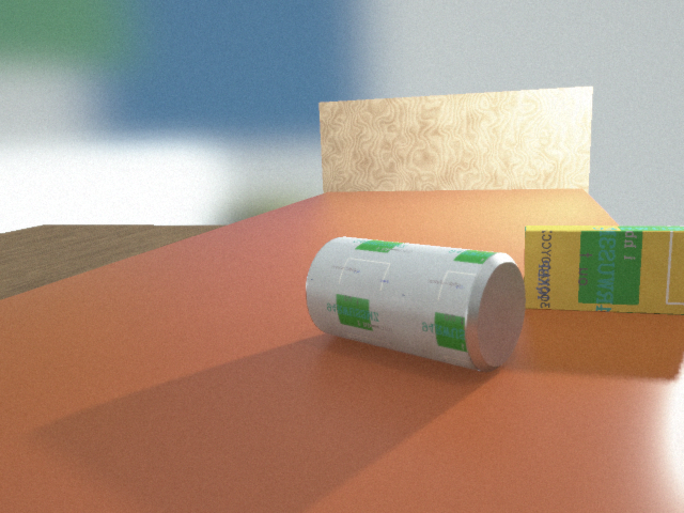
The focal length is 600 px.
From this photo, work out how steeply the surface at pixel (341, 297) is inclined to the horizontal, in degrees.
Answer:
approx. 83°
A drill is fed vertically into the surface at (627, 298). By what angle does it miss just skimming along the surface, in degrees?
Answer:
approx. 0°
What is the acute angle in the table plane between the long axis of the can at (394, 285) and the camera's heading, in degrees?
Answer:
approx. 49°
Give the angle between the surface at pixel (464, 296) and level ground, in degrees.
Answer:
approx. 63°
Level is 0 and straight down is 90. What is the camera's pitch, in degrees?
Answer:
approx. 11°
